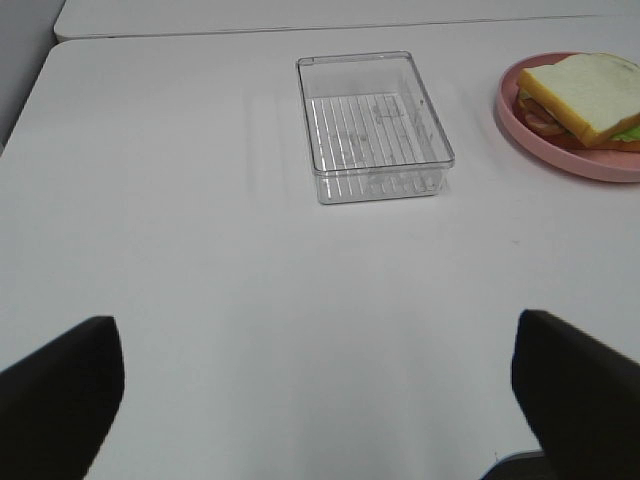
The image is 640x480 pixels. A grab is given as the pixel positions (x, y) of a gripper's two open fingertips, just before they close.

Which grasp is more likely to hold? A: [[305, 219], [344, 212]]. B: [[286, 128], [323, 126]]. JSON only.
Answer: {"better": "B", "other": "misses"}

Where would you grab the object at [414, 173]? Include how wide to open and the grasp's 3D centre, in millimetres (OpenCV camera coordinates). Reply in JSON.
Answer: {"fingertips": [[398, 118], [439, 110]], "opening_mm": 49, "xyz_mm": [111, -114, 542]}

